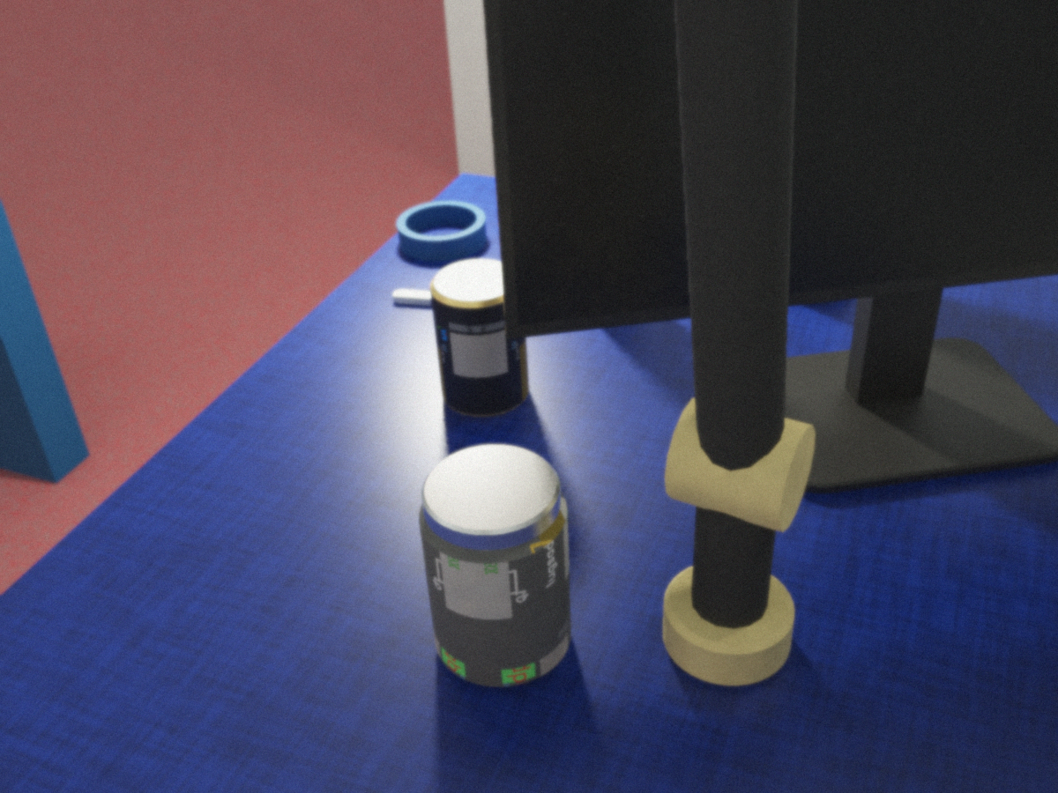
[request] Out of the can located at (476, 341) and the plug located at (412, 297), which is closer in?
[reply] The can.
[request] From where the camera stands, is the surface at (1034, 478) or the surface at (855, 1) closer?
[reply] The surface at (855, 1) is closer to the camera.
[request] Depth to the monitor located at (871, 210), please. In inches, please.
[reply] The monitor located at (871, 210) sits about 30.0 in away.
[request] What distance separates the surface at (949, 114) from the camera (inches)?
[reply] That's 28.7 in.
